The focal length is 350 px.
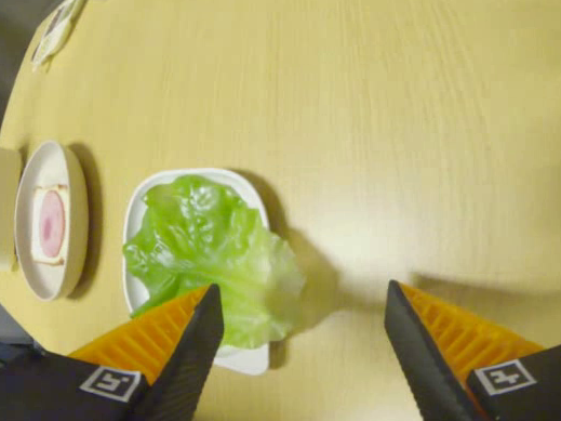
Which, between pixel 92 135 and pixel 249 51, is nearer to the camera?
pixel 249 51

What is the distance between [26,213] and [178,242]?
0.368 meters

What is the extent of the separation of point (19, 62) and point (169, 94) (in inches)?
38.68

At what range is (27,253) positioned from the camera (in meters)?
0.418

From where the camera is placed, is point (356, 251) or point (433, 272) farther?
point (356, 251)

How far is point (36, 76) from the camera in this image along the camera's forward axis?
0.573 m

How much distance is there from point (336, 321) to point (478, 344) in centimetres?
11.0

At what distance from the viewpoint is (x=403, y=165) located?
18.7 cm

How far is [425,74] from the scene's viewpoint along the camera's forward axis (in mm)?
182

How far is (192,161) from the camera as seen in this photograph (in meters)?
0.262

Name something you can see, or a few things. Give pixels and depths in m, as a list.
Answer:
- round wooden table (473, 76): 0.168 m
- pink slice (51, 224): 0.377 m
- round plate (30, 261): 0.415 m
- white tray (249, 185): 0.213 m
- leafy greens (212, 258): 0.209 m
- small packet (56, 31): 0.506 m

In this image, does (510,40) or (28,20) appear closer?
(510,40)

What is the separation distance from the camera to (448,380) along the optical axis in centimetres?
7.9

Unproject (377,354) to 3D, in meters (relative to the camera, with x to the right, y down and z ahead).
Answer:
(0.053, 0.097, 0.184)

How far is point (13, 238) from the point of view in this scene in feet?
1.581

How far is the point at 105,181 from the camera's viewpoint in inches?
12.99

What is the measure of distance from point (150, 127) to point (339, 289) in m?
0.225

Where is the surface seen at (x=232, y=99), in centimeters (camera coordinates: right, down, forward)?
(-3.6, -9.3, 24.9)
